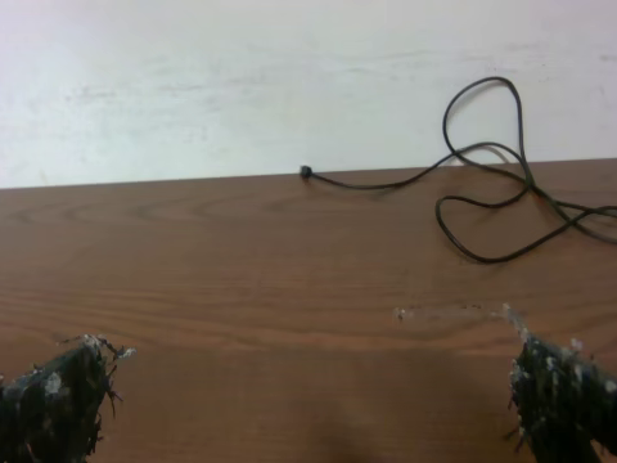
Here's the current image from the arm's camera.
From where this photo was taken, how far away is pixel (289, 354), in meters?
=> The camera is 0.327 meters from pixel (289, 354).
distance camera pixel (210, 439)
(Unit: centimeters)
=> It's about 27.0 centimeters away.
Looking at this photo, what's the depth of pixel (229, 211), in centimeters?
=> It's about 54.6 centimeters away.
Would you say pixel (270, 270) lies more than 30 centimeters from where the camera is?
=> Yes
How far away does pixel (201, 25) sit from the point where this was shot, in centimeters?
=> Roughly 54.2 centimeters from the viewpoint.
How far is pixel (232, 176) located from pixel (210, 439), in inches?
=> Straight line: 17.4 inches.
